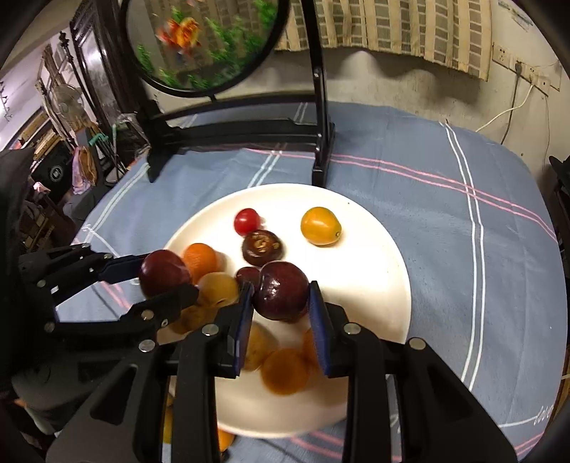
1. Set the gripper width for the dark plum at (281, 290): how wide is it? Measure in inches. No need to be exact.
1 in
